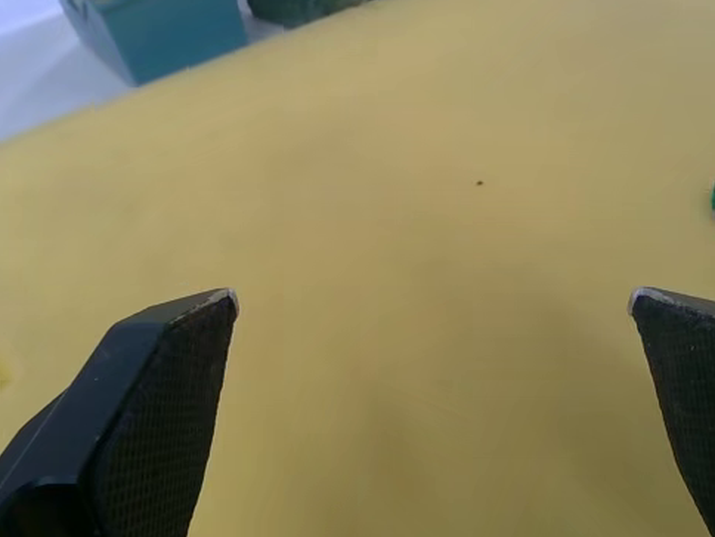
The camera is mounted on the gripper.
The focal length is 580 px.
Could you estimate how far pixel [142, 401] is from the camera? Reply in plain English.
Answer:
Relative to the camera, pixel [142, 401] sits at a depth of 2.6in.
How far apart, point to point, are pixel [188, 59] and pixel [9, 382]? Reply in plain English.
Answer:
Pixel [188, 59] and pixel [9, 382] sit about 10.1in from each other.
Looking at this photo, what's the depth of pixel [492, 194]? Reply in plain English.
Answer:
Pixel [492, 194] sits 9.2in from the camera.
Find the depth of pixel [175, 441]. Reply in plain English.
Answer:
From the look of it, pixel [175, 441] is 2.9in from the camera.
